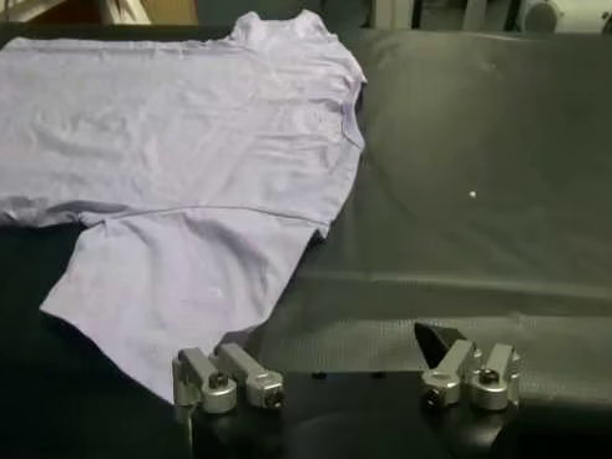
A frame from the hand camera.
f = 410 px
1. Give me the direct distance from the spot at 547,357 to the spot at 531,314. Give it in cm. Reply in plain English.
Roughly 3.4 centimeters.
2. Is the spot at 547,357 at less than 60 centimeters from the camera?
Yes.
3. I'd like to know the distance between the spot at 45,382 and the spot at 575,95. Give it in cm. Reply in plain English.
Around 66.3 centimeters, point to point.
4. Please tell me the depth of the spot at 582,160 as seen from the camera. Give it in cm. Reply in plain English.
43.3 centimeters from the camera.
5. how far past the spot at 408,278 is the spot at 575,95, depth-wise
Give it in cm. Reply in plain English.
22.3 centimeters behind.
